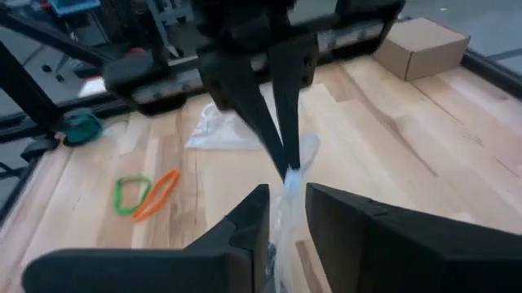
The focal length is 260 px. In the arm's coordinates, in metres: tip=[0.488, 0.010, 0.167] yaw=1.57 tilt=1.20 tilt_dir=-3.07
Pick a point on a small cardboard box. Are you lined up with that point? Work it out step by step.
Small cardboard box: at (421, 51)
Going straight down, the gripper lands: below the image
Gap right in the image ≈ 0.217 m
Gap up in the image ≈ 0.333 m
Image right, in the arm's axes = (cos(yaw), sin(yaw)) = (cos(1.57), sin(1.57)) = (0.001, 1.000)
Image up, in the arm's axes = (-sin(yaw), cos(yaw)) = (-1.000, 0.001)
Move = gap right × image right + gap up × image up = 0.217 × (0.001, 1.000) + 0.333 × (-1.000, 0.001) = (-0.333, 0.217) m
Target = tip + move = (0.488, 0.010) + (-0.333, 0.217) = (0.155, 0.227) m
Distance to move = √((-0.333)² + 0.217²) = 0.397 m
Lined up (within 0.02 m)? 0.397 ≥ 0.02, so no
